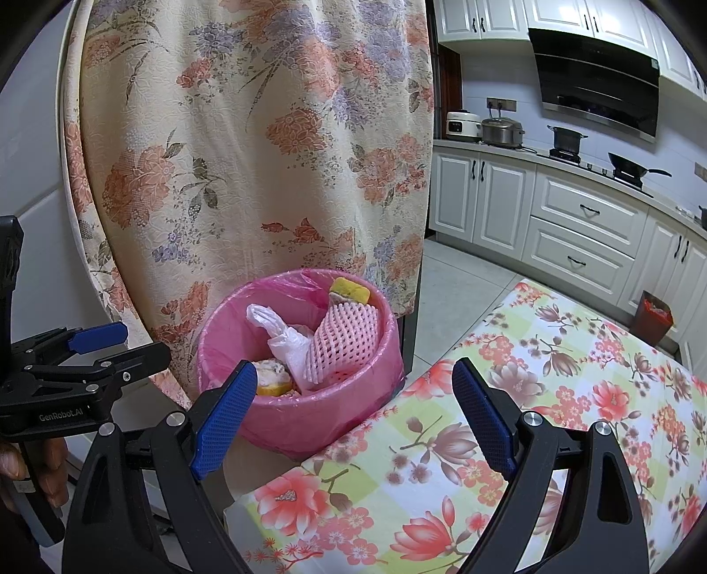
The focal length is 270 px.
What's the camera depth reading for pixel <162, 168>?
The depth is 23.2 cm.
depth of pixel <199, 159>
28.0 cm from the camera.
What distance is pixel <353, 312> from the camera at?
Around 32.2 cm.
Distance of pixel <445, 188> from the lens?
I'd say 174.7 cm.
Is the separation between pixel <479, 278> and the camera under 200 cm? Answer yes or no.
Yes
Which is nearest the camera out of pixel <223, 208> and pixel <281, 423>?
I'd say pixel <281, 423>.
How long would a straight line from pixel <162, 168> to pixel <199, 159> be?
Approximately 6.0 cm.
